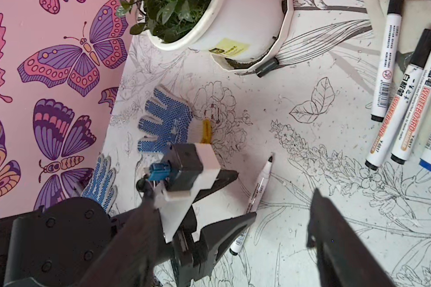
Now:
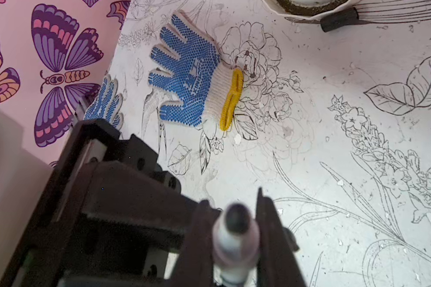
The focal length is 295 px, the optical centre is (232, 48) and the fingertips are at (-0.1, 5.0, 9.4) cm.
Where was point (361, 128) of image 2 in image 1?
[291, 139]
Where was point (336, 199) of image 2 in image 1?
[283, 197]
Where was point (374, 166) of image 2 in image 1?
[302, 163]
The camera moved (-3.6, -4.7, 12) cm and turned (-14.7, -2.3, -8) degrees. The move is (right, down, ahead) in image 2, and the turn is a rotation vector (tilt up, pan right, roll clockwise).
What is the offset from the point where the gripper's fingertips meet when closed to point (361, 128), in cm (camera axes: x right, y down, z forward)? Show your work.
Same point in image 1: (291, 139)
Lens distortion: small
Without the rotation = (291, 139) rotated by (14.7, 2.3, 8) degrees = (293, 69)
Shift in x = 293 - 361 = -68 px
Pixels from centre = 293 - 232 = 61 px
Depth = (focal length * move right - pixels from centre * move ahead) / shift = (295 * (-3.6) - 61 * 12) / (-68) = (-1062 - 732) / (-68) = -1794 / (-68) = 26.4 cm
Right of the camera ~ 11.6 cm
Down from the camera ~ 6.8 cm
From the fingertips = (right, down, depth) - fingertips = (11.6, 6.8, 26.4) - (-0.1, 5.0, 9.4) = (11.7, 1.8, 17.0) cm
Between the fingers? no
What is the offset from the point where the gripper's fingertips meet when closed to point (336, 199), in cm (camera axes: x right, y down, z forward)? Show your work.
Same point in image 1: (283, 197)
Lens distortion: small
Without the rotation = (283, 197) rotated by (14.7, 2.3, 8) degrees = (276, 118)
Shift in y = 118 - 199 = -81 px
Pixels from centre = 118 - 48 = 70 px
Depth = (focal length * move down - pixels from centre * move ahead) / shift = (295 * (-4.7) - 70 * 12) / (-81) = (-1386.5 - 840) / (-81) = -2226.5 / (-81) = 27.5 cm
Right of the camera ~ 9.7 cm
Down from the camera ~ 13.3 cm
From the fingertips = (right, down, depth) - fingertips = (9.7, 13.3, 27.5) - (-0.1, 5.0, 9.4) = (9.8, 8.3, 18.1) cm
Between the fingers? no
